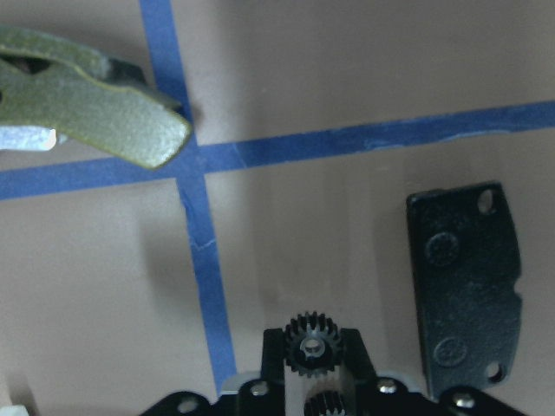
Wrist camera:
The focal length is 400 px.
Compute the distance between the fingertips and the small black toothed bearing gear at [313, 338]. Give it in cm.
About 2.2 cm

